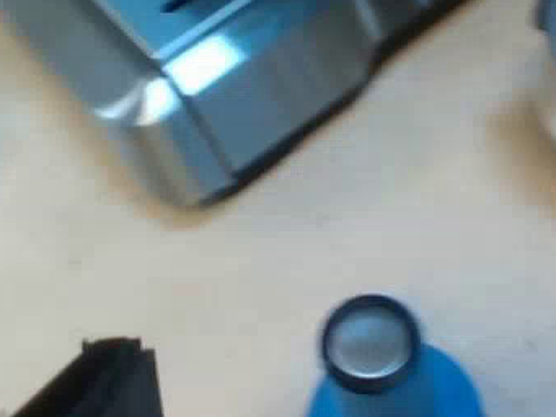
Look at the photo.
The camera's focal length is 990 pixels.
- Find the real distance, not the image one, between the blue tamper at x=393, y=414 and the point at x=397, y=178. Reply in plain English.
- A straight line from the blue tamper at x=393, y=414 to the point at x=397, y=178 would be 11.3 centimeters long.
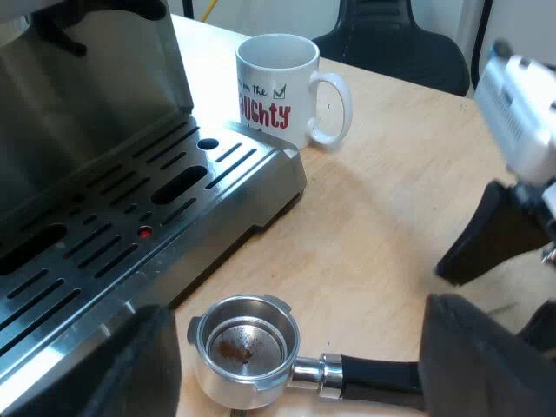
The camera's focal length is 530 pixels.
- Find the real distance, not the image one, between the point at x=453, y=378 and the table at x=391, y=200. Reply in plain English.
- A straight line from the point at x=453, y=378 to the table at x=391, y=200 would be 39.5 centimeters long.
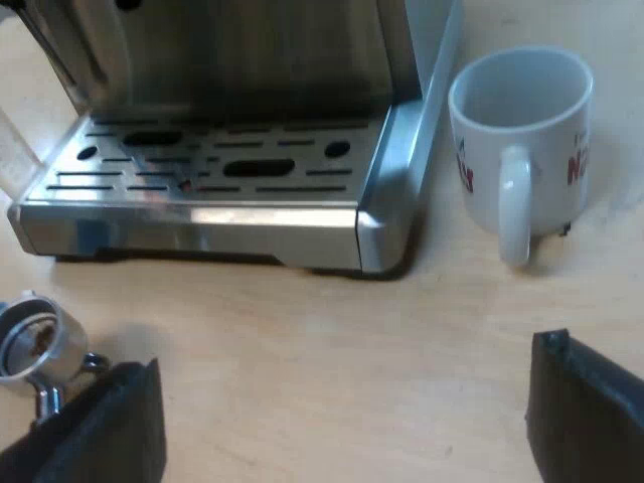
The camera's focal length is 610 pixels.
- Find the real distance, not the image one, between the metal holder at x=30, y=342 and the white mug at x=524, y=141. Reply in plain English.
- A straight line from the metal holder at x=30, y=342 to the white mug at x=524, y=141 would be 32.8 centimeters long.
